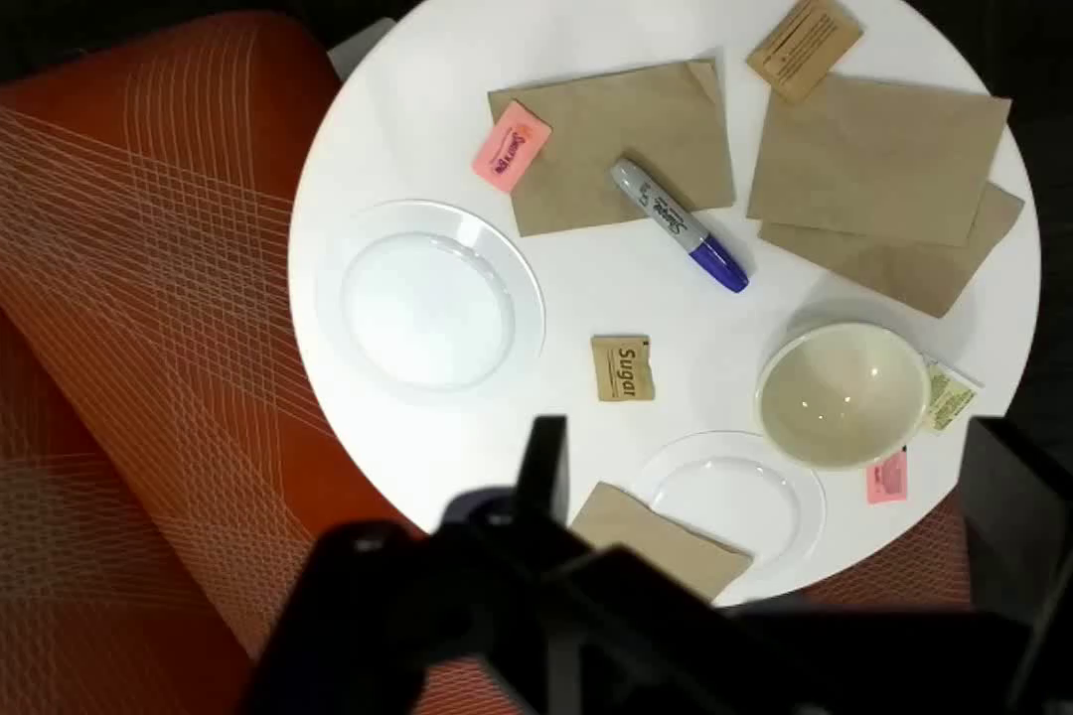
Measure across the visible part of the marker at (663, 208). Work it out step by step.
Physical size ≈ 13.7 cm
Edges: (616, 162), (744, 287)
Size in pixels = √((744 − 616)² + (287 − 162)²) = 179 px
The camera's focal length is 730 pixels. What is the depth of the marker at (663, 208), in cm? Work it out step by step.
Distance = focal length × physical size ÷ size in pixels = 730 × 13.7 ÷ 179 = 55.9 cm
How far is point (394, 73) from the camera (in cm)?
51.4
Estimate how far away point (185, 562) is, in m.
1.134
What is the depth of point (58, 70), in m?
0.863
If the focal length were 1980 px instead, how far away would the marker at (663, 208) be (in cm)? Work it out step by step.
Distance = focal length × physical size ÷ size in pixels = 1980 × 13.7 ÷ 179 = 151.5 cm
